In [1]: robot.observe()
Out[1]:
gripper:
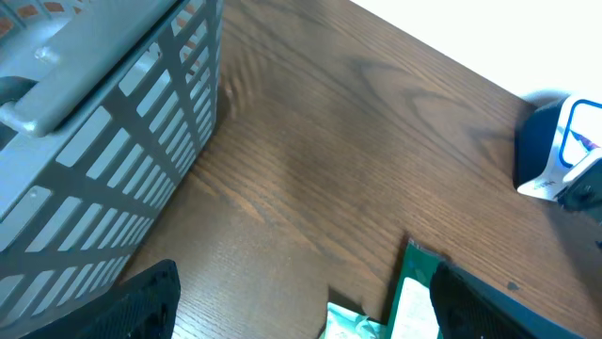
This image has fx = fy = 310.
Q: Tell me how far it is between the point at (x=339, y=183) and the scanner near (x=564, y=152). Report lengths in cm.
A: 27.5 centimetres
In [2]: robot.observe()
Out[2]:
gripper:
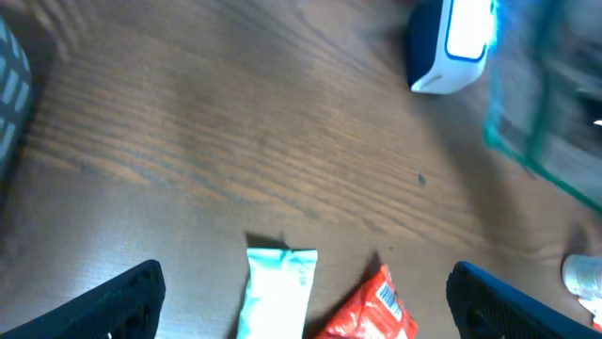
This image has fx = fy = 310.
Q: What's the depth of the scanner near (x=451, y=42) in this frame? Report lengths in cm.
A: 36.9 centimetres
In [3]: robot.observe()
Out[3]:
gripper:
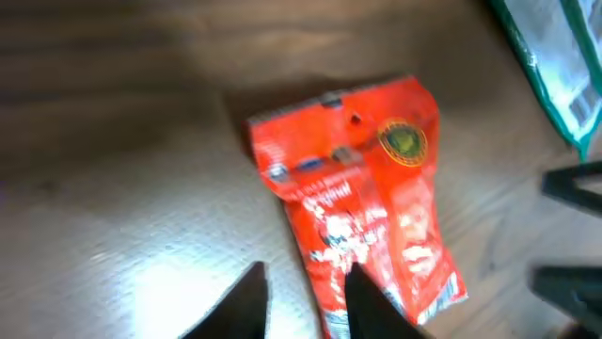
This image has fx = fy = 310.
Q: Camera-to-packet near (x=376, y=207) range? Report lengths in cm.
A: 14.9 centimetres
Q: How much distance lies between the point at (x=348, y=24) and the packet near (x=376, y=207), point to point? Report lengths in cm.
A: 10.6 centimetres
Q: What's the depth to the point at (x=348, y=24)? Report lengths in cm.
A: 17.5 centimetres
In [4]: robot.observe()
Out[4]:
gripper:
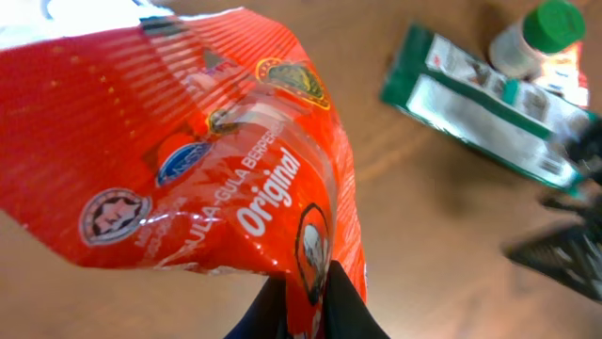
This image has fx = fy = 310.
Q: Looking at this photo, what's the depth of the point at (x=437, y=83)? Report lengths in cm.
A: 40.8 centimetres
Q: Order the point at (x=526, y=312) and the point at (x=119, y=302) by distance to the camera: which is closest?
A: the point at (x=119, y=302)
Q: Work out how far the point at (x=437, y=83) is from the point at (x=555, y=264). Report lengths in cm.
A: 25.0 centimetres
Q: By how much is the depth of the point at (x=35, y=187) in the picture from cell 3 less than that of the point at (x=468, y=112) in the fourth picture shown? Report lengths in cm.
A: 28.6 centimetres
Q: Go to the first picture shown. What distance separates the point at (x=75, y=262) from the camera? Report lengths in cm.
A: 16.6 centimetres
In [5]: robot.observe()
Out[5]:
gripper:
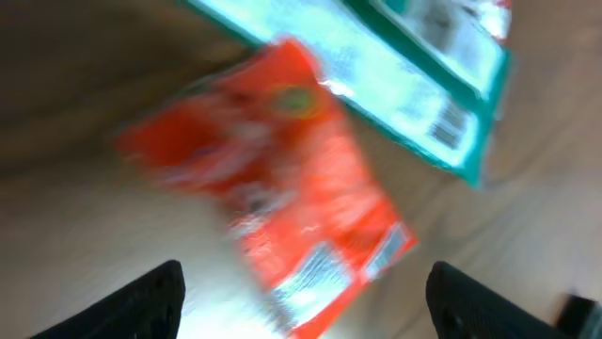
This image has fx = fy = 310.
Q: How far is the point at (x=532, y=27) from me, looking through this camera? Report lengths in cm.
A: 32.3 centimetres
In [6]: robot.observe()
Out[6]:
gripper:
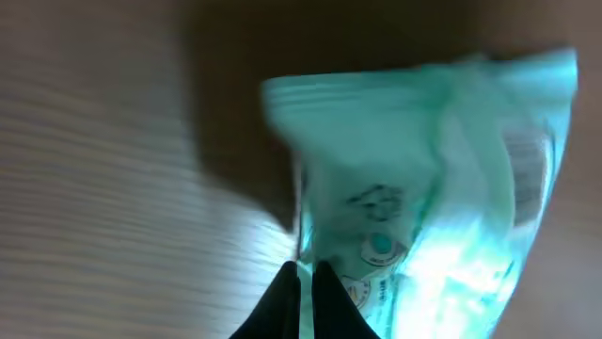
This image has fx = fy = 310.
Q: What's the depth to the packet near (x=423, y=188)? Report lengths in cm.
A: 9.6 centimetres
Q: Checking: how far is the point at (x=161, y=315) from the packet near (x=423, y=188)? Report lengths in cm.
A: 11.1 centimetres
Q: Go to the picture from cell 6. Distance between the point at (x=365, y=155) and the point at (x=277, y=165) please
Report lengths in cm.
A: 2.7 centimetres
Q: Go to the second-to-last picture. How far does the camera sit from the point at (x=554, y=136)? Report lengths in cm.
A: 33.3 centimetres
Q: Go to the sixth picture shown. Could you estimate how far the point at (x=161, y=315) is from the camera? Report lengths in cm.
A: 12.1 centimetres
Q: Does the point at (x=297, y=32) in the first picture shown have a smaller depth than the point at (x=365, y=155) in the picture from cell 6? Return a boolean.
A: false
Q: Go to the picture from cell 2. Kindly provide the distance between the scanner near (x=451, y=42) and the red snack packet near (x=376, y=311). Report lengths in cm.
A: 33.0 centimetres
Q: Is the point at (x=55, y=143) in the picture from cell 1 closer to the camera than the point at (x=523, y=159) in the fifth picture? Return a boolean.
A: true
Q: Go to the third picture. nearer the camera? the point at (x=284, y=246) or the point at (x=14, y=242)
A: the point at (x=14, y=242)
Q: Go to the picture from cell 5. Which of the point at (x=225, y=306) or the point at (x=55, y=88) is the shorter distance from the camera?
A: the point at (x=55, y=88)
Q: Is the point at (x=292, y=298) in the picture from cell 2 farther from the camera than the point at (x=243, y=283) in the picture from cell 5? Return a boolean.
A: true
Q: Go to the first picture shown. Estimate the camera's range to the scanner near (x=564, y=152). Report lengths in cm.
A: 36.5 centimetres
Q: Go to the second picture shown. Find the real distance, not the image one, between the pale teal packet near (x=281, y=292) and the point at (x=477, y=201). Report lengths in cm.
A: 33.9 centimetres
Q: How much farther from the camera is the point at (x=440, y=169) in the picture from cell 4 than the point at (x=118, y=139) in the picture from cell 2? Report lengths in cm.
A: 11.5 centimetres
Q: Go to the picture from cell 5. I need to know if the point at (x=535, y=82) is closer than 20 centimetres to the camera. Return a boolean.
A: false
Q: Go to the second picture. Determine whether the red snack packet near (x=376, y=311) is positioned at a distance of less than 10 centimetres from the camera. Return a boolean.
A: false
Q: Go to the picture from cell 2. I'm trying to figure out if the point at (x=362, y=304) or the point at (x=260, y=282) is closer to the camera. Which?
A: the point at (x=260, y=282)
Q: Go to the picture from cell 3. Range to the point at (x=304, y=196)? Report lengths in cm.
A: 14.1 centimetres
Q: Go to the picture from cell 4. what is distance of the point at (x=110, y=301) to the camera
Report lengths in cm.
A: 30.6 centimetres
